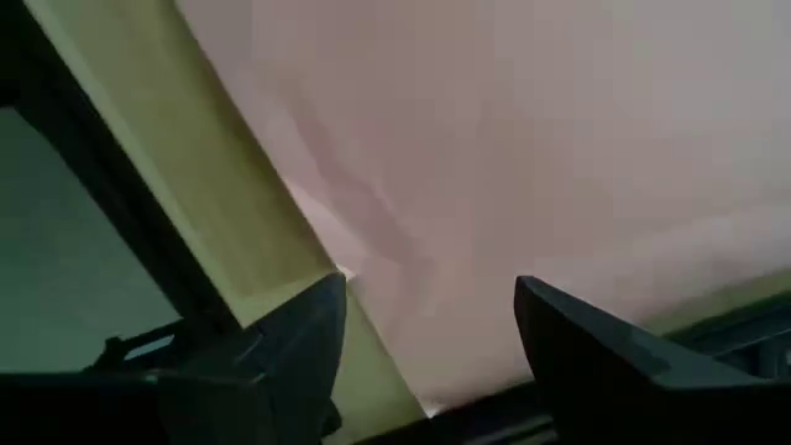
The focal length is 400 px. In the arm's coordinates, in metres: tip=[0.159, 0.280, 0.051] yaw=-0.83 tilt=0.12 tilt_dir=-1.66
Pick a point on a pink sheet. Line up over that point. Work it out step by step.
Pink sheet: pixel (507, 137)
Where the gripper would land: (411, 208)
Offset right in the image: about 0.036 m
Offset up in the image: about 0.028 m
Image right, in the arm's axes = (cos(yaw), sin(yaw)) = (cos(-0.83), sin(-0.83)) = (0.675, -0.738)
Image up, in the arm's axes = (-sin(yaw), cos(yaw)) = (0.738, 0.675)
Move = offset right * image right + offset up * image up = 0.036 * (0.675, -0.738) + 0.028 * (0.738, 0.675) = (0.045, -0.008) m
Target = tip + move = (0.159, 0.280) + (0.045, -0.008) = (0.204, 0.272) m
Length of the move = sqrt(0.045^2 + (-0.008)^2) = 0.046 m
Lined up before moving (within 0.02 m)? 0.046 >= 0.02, so no
